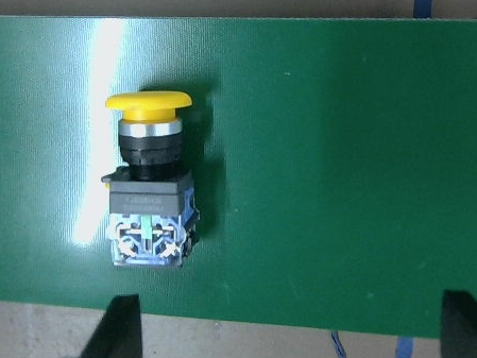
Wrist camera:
How far forward, along the gripper's axis, is the yellow button from the tips of the jaws? Use cm. Reply in plain English. Measured along the approach axis, the fingertips are short of the yellow button by 7.0 cm.
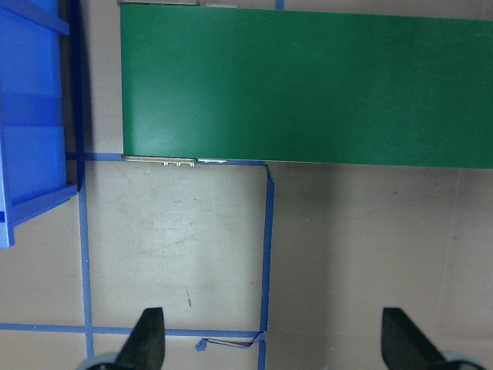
How far forward, along the gripper's axis, is the glossy green conveyor belt from the tips of the jaws? Use cm. Reply in plain English. Measured along the approach axis, the fingertips are short of the glossy green conveyor belt by 22.7 cm.
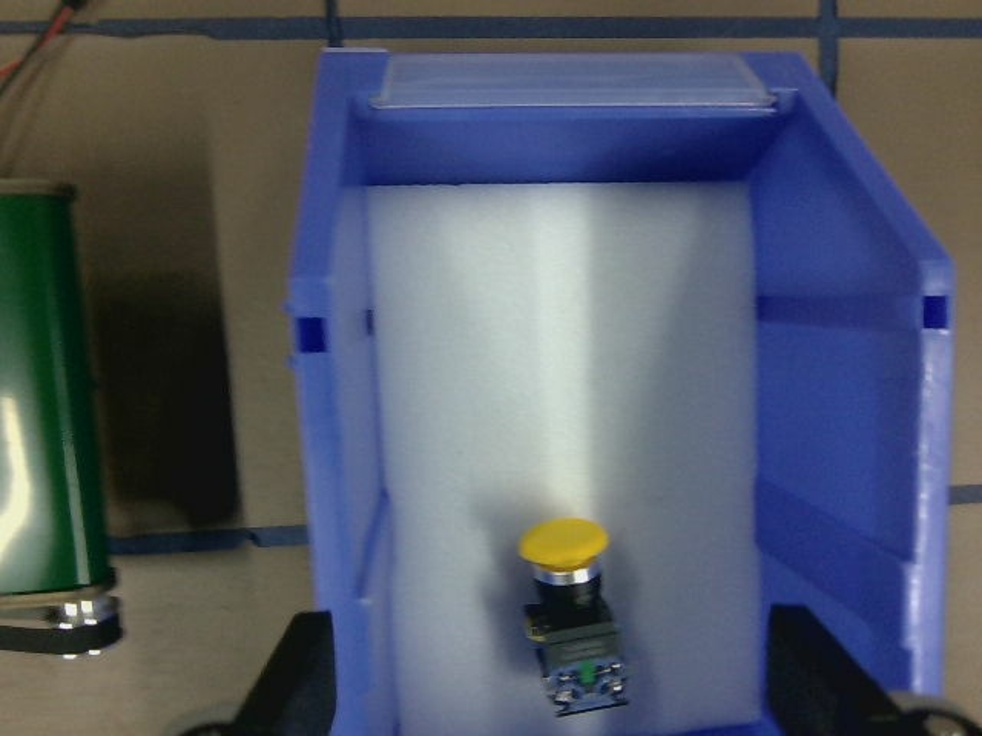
How far forward, along the gripper's axis, is the yellow button from the tips of the jaws? Use cm. Reply in plain English. Measured along the approach axis, the fingertips are short of the yellow button by 14.2 cm.
